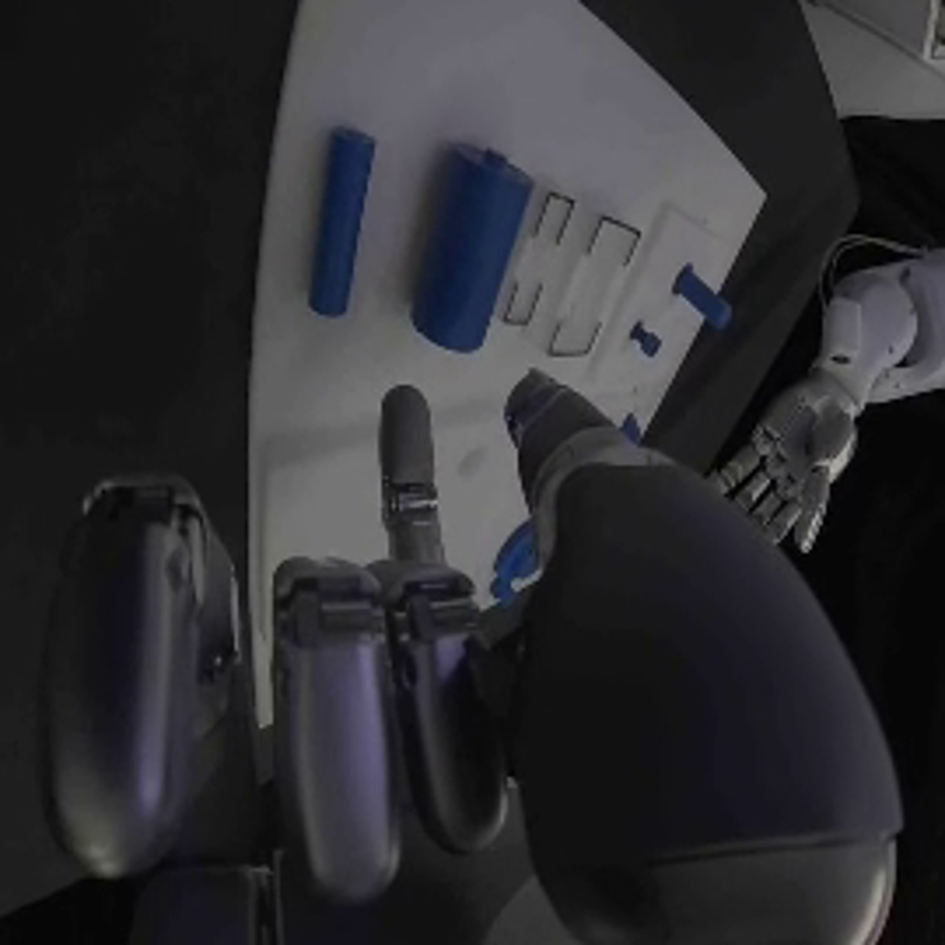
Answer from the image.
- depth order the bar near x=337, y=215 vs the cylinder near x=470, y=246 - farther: cylinder
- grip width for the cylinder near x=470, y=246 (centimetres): 3
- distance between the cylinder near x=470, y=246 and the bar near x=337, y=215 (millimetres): 49
